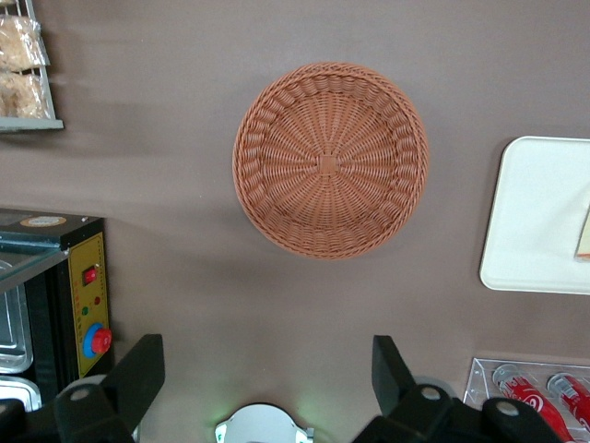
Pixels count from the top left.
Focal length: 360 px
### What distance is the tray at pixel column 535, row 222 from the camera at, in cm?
60.5

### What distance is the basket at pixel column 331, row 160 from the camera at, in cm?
57.9

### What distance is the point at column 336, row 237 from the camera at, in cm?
59.8

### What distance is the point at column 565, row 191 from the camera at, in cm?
59.0

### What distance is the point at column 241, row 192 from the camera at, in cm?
55.4

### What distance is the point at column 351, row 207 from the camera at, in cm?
59.8

